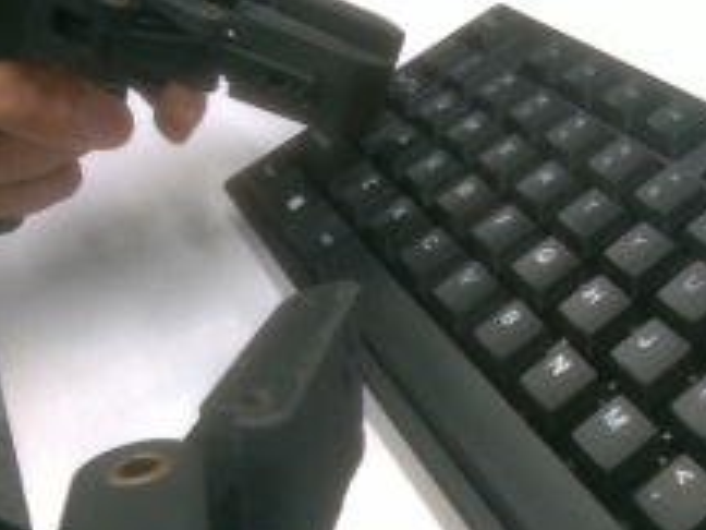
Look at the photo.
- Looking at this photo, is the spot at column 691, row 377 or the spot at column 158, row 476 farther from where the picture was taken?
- the spot at column 691, row 377
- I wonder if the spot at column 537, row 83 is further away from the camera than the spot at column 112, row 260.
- nope
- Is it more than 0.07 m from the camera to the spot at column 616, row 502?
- yep
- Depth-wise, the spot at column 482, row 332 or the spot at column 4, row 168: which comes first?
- the spot at column 482, row 332
